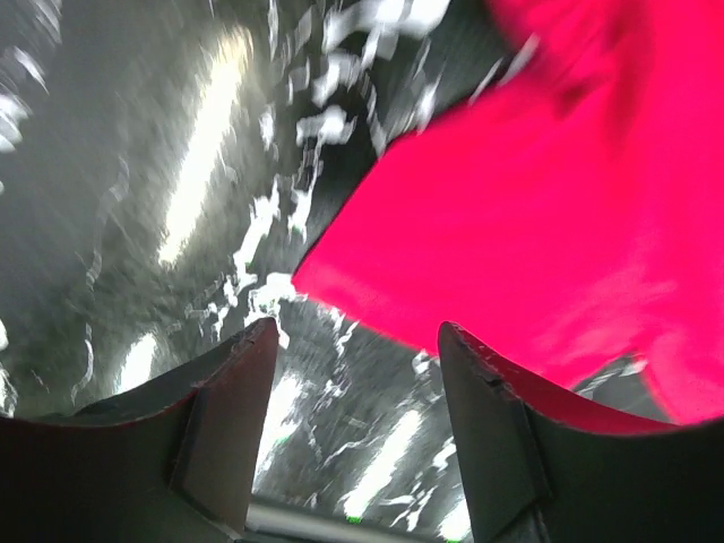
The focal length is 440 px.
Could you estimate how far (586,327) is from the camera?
0.243 meters

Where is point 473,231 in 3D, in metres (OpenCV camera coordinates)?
(0.053, -0.021, 0.212)

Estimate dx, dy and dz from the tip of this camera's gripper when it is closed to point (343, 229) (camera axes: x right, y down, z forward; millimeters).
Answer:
(-8, -41, 58)

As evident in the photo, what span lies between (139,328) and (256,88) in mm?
133

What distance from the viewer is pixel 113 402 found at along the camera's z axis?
0.256 feet

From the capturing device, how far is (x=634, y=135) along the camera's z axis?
0.640ft

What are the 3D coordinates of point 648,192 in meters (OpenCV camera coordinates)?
(0.136, -0.039, 0.208)

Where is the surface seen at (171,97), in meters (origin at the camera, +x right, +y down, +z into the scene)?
(-0.078, -0.072, 0.177)

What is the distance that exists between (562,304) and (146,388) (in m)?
0.211

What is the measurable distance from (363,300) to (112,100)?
14.0 centimetres

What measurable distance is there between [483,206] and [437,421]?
0.137 m

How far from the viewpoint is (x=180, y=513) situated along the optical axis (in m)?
0.074

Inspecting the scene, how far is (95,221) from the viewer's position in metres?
0.197

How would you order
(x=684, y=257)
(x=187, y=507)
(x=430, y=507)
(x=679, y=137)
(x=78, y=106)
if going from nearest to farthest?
(x=187, y=507)
(x=78, y=106)
(x=679, y=137)
(x=684, y=257)
(x=430, y=507)

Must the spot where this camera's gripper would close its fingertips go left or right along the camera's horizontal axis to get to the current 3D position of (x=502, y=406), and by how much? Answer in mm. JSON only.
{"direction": "right", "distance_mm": 29}

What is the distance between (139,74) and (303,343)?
0.143m

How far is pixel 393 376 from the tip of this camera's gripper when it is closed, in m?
0.109

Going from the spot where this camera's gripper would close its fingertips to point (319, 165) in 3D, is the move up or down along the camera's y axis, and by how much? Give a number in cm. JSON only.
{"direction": "up", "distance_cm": 6.8}

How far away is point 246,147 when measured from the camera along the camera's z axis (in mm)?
188

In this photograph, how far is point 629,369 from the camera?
0.858 ft

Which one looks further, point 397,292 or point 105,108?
point 397,292

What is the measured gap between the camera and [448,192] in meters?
0.202

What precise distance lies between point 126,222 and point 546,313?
215 mm

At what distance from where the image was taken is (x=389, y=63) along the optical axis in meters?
0.178

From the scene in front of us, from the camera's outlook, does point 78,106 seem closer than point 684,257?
Yes

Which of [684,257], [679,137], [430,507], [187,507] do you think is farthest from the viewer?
[430,507]
